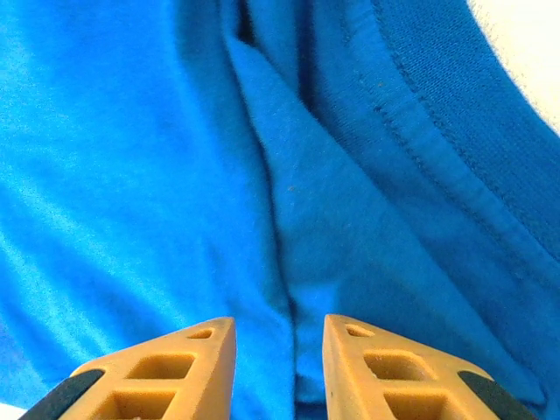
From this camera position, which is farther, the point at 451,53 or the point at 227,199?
the point at 227,199

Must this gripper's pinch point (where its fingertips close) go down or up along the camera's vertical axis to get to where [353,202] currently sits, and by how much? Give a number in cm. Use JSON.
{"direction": "up", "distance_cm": 3.5}

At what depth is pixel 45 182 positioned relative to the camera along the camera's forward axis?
12.9 cm

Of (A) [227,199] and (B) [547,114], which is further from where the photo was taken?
(A) [227,199]

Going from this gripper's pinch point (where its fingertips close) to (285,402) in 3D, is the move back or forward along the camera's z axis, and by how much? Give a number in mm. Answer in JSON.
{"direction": "forward", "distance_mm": 26}

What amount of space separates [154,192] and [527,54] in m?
0.105

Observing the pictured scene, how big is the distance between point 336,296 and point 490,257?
0.133 ft

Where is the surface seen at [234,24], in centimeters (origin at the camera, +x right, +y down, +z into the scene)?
(-1.1, -4.6, 8.5)

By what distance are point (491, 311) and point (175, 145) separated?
98 mm

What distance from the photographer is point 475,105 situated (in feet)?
0.243

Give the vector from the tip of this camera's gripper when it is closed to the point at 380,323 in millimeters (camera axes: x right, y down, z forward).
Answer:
(28, -2, 2)

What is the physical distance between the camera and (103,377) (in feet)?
0.204

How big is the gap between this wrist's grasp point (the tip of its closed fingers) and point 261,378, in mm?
38

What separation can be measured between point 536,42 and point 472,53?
1.2 cm

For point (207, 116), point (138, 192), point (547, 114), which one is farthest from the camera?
point (138, 192)

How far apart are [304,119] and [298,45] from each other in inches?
0.71

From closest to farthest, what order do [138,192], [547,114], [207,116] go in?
[547,114]
[207,116]
[138,192]

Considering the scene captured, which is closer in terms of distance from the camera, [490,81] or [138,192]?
[490,81]

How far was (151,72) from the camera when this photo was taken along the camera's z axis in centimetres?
9.8

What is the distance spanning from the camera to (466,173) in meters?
0.078

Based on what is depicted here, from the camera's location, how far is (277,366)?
0.380 ft

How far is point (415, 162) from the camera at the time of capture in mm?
84

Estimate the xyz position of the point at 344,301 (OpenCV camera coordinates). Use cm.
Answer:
(1.9, 2.7, 9.8)

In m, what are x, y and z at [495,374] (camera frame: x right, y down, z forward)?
(0.057, 0.044, 0.090)

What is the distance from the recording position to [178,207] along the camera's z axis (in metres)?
0.113

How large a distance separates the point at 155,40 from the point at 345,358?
0.303 ft

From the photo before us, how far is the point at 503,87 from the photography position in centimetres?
7.1
